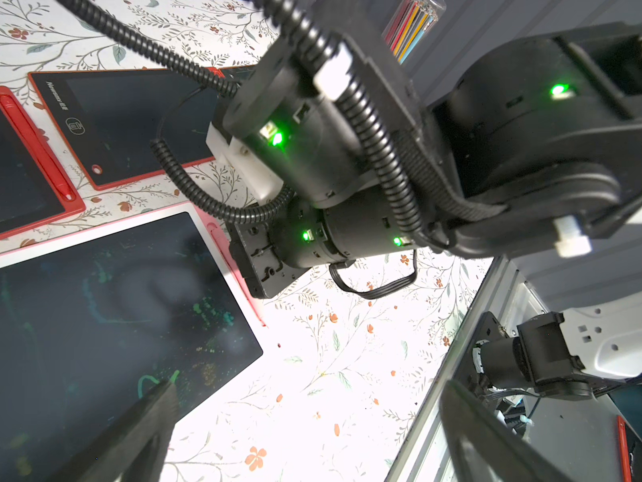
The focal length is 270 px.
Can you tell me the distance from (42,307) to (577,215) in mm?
320

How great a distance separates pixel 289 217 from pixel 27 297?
0.209 meters

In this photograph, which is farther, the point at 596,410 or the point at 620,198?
the point at 596,410

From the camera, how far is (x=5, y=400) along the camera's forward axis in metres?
0.168

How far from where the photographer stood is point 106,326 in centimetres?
21.1

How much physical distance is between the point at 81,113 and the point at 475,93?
35.5 cm

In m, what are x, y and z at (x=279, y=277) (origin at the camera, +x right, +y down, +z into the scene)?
(-0.032, 0.026, 0.204)

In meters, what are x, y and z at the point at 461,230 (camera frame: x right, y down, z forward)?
(0.054, -0.004, 0.107)

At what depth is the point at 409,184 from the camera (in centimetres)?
10.7

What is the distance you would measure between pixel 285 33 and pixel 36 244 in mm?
268

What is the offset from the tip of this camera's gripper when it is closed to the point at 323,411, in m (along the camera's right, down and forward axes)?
(0.007, 0.114, 0.185)

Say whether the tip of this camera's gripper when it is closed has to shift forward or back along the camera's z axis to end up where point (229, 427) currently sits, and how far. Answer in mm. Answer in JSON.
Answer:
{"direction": "forward", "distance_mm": 136}

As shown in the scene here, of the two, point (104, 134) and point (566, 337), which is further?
point (566, 337)

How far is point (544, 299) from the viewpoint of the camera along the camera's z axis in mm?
631

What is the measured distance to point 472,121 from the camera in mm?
115

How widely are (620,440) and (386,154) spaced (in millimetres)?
815

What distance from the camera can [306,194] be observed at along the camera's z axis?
0.412 feet

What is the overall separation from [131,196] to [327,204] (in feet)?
0.790

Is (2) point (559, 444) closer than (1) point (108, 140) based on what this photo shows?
No

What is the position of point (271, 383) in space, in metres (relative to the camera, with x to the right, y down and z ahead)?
(-0.050, 0.131, 0.264)

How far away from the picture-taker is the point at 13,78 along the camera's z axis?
250mm

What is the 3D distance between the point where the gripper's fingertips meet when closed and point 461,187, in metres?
0.096

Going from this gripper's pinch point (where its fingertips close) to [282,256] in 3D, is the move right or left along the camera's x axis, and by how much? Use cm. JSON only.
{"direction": "left", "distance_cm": 2.4}

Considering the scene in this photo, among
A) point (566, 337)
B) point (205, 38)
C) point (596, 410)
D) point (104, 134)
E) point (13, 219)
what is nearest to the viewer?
point (13, 219)

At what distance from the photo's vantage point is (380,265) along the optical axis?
1.345ft

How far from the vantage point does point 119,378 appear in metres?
0.202

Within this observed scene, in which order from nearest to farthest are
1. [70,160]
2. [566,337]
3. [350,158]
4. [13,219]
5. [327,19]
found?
[327,19]
[350,158]
[13,219]
[70,160]
[566,337]
